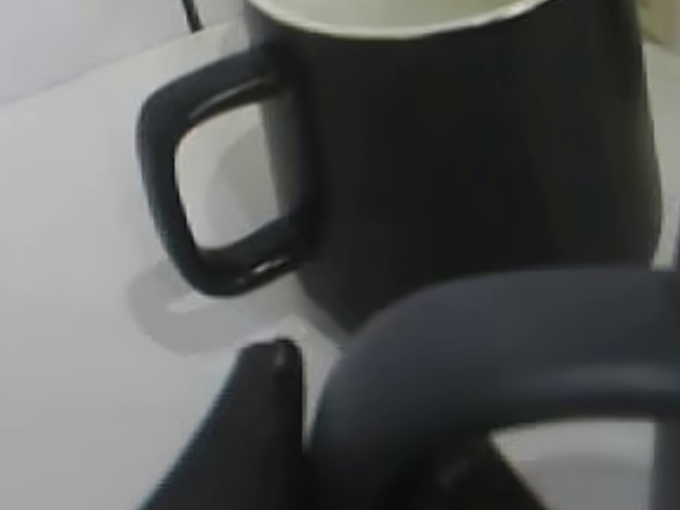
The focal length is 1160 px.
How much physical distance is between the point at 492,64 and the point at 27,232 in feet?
0.54

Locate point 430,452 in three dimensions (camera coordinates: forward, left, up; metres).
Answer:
(0.091, -0.007, -0.015)

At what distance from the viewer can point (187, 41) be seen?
1.289 feet

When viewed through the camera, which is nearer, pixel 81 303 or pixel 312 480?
pixel 312 480

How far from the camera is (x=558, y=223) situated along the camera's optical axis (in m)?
0.24

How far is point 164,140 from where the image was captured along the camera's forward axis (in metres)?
0.23

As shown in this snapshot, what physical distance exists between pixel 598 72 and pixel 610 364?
0.15 metres

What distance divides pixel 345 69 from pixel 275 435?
130 millimetres

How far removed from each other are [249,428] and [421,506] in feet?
0.06

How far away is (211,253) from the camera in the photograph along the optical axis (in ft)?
0.84

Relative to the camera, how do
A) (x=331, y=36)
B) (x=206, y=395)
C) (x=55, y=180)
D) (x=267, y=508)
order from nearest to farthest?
(x=267, y=508) < (x=331, y=36) < (x=206, y=395) < (x=55, y=180)

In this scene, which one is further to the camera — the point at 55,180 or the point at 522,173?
the point at 55,180

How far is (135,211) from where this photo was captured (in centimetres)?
32.4

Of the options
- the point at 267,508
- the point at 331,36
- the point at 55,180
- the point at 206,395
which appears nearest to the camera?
the point at 267,508

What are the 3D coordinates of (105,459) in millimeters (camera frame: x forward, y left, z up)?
(258, 51, -44)

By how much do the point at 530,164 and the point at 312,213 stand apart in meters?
0.05

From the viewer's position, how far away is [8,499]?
0.26 meters

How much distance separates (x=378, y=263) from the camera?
245 mm

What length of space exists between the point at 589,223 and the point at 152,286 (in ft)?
0.38

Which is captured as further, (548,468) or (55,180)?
(55,180)

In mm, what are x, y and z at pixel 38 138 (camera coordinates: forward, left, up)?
(361, 95, 37)

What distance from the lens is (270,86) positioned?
231mm

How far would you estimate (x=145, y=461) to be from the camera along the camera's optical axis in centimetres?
25.6
